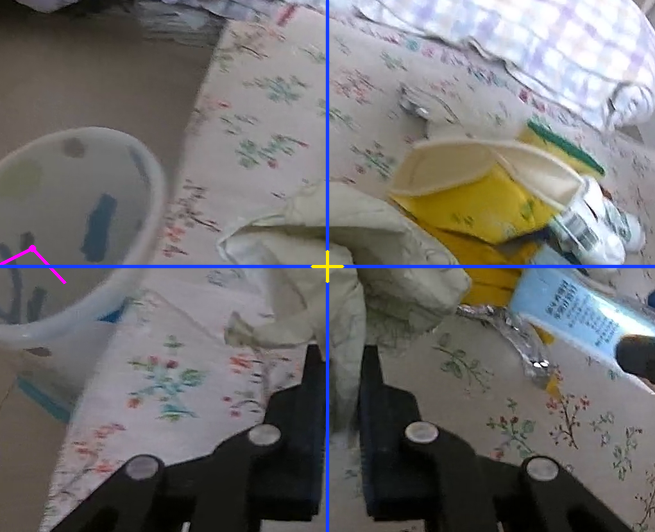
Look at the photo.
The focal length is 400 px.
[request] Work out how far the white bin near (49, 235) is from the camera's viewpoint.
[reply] 31.1 cm
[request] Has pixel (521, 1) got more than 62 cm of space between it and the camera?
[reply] No
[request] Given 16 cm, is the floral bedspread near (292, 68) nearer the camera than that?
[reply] No
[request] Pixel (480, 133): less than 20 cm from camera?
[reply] No
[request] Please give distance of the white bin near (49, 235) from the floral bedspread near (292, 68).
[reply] 28.3 cm
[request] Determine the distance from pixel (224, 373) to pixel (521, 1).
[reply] 49.5 cm
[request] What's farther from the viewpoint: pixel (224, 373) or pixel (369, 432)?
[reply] Pixel (224, 373)
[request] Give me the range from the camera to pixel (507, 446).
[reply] 20.1 cm
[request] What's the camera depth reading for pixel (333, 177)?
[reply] 27.8 cm
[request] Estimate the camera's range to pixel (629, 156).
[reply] 46.0 cm
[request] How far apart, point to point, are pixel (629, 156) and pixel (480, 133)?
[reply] 32.8 cm
